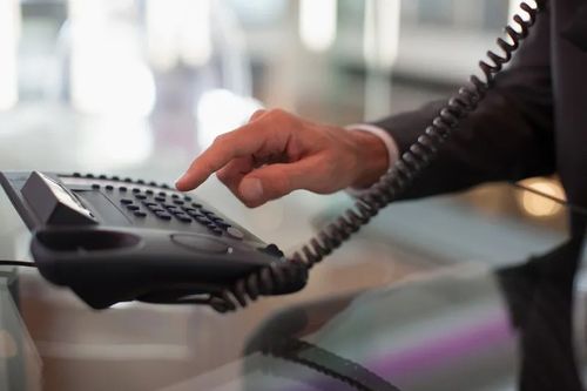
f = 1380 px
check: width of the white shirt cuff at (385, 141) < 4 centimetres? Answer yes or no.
no

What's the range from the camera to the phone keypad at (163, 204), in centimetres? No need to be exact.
Somewhere near 122 centimetres.

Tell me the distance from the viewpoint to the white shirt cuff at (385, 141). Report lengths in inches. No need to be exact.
About 57 inches from the camera.

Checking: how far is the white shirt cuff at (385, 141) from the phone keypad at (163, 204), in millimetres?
It's about 317 millimetres.

